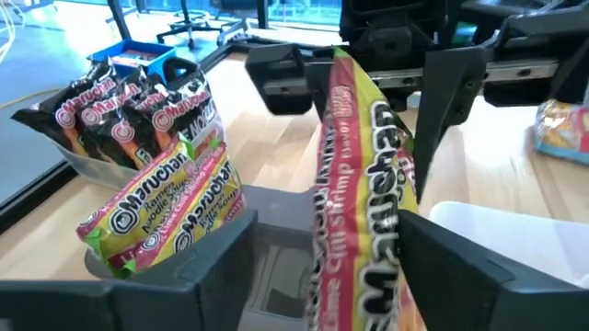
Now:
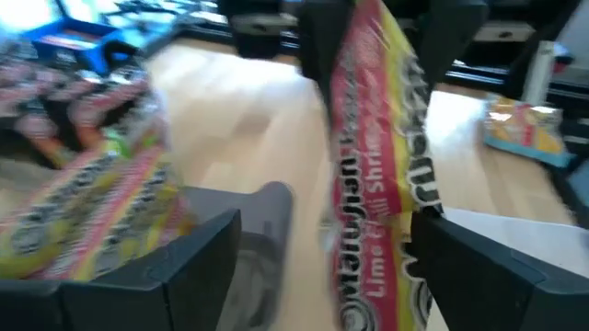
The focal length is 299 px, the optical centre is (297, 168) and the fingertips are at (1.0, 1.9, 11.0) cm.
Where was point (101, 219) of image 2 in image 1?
[178, 207]
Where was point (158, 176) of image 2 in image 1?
[222, 174]
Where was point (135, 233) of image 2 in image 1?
[204, 222]
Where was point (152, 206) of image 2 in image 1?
[217, 199]
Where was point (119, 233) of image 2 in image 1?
[192, 220]
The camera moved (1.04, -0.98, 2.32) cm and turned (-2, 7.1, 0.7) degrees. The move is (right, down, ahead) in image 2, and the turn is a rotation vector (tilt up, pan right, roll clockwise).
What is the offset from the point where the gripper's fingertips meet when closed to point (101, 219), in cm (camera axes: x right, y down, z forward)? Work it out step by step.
Match in image 1: (178, 207)
Lens distortion: small
Without the rotation = (178, 207) rotated by (2, -7.1, -0.7) degrees = (134, 200)
Disparity in x = 134 - 101 = 33 px
Pixels from centre = 134 - 297 = -163 px
Depth = (focal length * move right - pixels from centre * move ahead) / disparity = (299 * 1.04 - (-163) * 2.32) / 33 = (310.96 - (-378.16)) / 33 = 689.12 / 33 = 20.9 cm
Right of the camera = (x - centre x) * depth / focal length = (101 - 297) * 20.9 / 299 = -13.7 cm
Down from the camera = (y - centre y) * depth / focal length = (219 - 168) * 20.9 / 299 = 3.6 cm
From the fingertips = (right, down, depth) - fingertips = (-13.7, 3.6, 20.9) - (1.0, 1.9, 11.0) = (-14.7, 1.7, 9.9) cm
Would the fingertips close on that exact spot? no
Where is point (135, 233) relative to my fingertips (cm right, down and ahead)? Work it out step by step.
Match in image 1: (204, 222)
Lens distortion: small
Without the rotation = (204, 222) rotated by (2, -7.1, -0.7) degrees = (163, 215)
Disparity in x = 163 - 135 = 28 px
Pixels from centre = 163 - 297 = -134 px
Depth = (focal length * move right - pixels from centre * move ahead) / disparity = (299 * 1.04 - (-134) * 2.32) / 28 = (310.96 - (-310.88)) / 28 = 621.84 / 28 = 22.2 cm
Right of the camera = (x - centre x) * depth / focal length = (135 - 297) * 22.2 / 299 = -12.0 cm
Down from the camera = (y - centre y) * depth / focal length = (233 - 168) * 22.2 / 299 = 4.8 cm
From the fingertips = (right, down, depth) - fingertips = (-12.0, 4.8, 22.2) - (1.0, 1.9, 11.0) = (-13.0, 2.9, 11.2) cm
Would the fingertips close on that exact spot? no
